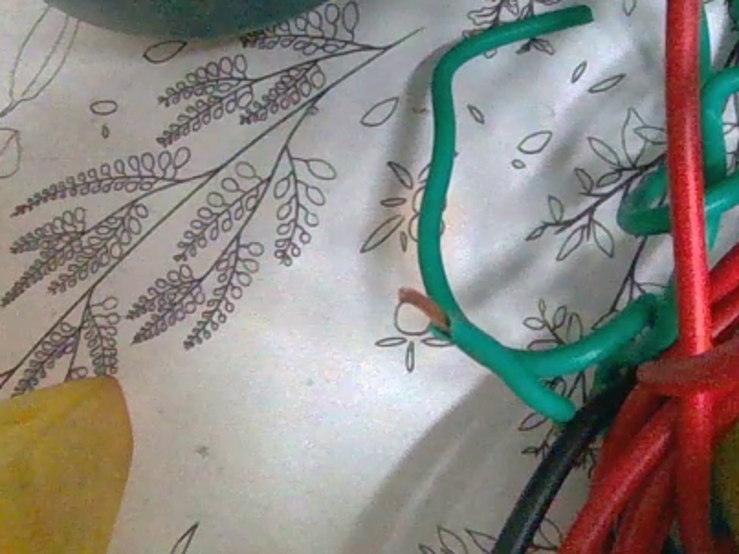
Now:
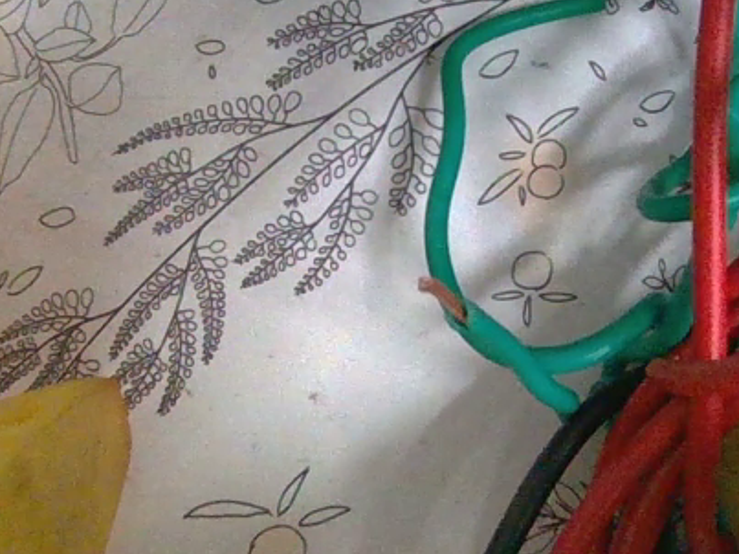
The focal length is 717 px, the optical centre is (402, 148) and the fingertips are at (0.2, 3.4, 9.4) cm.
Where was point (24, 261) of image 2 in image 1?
out of view
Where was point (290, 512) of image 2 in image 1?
out of view
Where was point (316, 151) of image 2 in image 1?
[204, 205]
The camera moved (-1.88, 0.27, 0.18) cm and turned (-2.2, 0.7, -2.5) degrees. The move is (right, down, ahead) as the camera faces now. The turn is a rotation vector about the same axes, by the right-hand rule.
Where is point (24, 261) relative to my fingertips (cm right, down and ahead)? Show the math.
In image 1: out of view, so can't triangulate
Depth by eye ≈ 10.6 cm
Right of the camera = (x − centre x) × depth ÷ focal length = (24 − 402) × 10.6 ÷ 717 = -5.6 cm
Down from the camera = (y − centre y) × depth ÷ focal length = (261 − 148) × 10.6 ÷ 717 = 1.7 cm
Offset = (right, down, depth) − fingertips = (-5.6, 1.7, 10.6) − (0.2, 3.4, 9.4) = (-5.8, -1.7, 1.2) cm
Between the fingers? no
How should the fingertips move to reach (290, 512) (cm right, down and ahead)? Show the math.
In image 1: out of view, so can't triangulate
Depth by eye ≈ 9.7 cm
Right of the camera = (x − centre x) × depth ÷ focal length = (290 − 402) × 9.7 ÷ 717 = -1.5 cm
Down from the camera = (y − centre y) × depth ÷ focal length = (512 − 148) × 9.7 ÷ 717 = 4.9 cm
Offset = (right, down, depth) − fingertips = (-1.5, 4.9, 9.7) − (0.2, 3.4, 9.4) = (-1.7, 1.5, 0.3) cm
Between the fingers? maybe
